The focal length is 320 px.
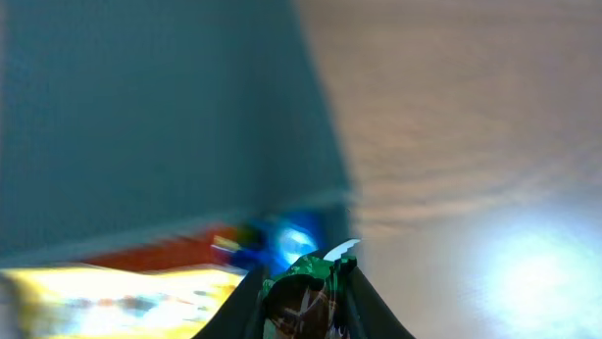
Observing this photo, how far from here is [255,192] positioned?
19.1 cm

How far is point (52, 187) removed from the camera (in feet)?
0.553

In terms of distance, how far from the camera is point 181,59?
8.42 inches

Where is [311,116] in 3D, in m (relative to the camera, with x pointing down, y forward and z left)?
(-0.036, 0.217, -0.007)

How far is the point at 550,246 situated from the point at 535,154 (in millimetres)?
115

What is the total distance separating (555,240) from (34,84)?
51.7 centimetres

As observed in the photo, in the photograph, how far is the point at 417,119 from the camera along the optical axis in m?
0.307

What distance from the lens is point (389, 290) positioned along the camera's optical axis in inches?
12.33

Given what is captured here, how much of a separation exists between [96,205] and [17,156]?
5.1 cm

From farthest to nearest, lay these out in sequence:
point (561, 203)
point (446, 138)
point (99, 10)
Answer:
point (561, 203), point (446, 138), point (99, 10)

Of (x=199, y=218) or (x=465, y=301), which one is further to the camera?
(x=465, y=301)

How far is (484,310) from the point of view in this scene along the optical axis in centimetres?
35.2

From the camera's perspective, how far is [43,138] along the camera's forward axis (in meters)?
0.177

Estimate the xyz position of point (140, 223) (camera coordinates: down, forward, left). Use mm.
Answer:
(29, 172, 87)

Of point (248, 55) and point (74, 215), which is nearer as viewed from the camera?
point (74, 215)

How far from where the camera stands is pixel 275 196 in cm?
19.2

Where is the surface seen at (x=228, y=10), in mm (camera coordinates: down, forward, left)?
(-119, 237, 54)

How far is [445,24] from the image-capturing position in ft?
1.009

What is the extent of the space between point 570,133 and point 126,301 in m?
0.469

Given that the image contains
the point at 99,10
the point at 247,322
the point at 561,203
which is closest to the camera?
the point at 247,322

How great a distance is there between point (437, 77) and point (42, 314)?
0.347 m

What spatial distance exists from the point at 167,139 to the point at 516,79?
0.353 metres

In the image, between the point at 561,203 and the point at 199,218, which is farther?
the point at 561,203
